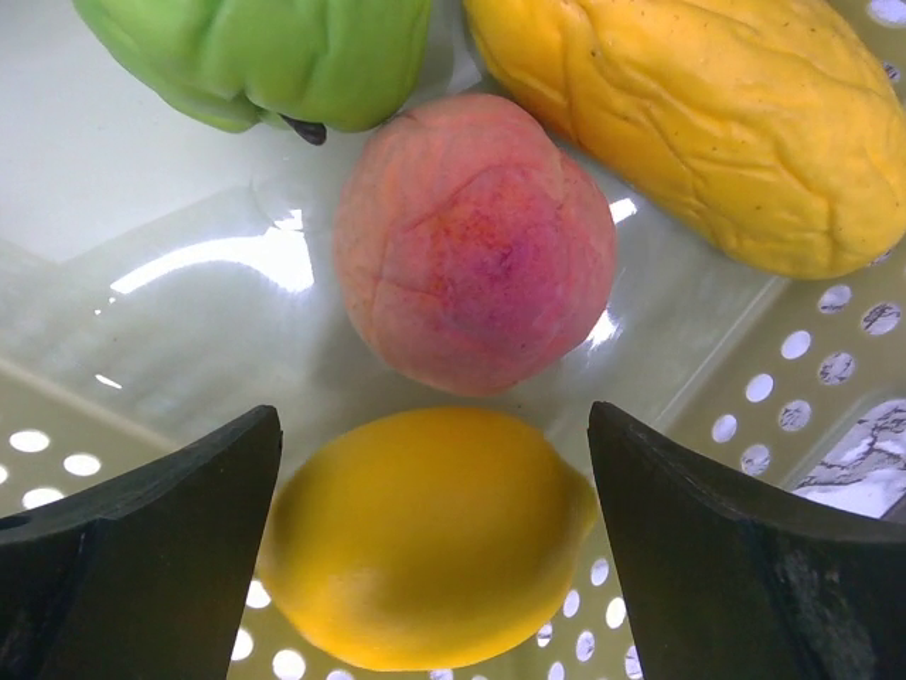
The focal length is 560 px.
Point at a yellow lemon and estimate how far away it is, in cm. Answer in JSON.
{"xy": [419, 548], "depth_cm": 11.3}
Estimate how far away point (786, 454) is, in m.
0.15
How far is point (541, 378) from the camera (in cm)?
17.3
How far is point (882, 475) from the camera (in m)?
0.19
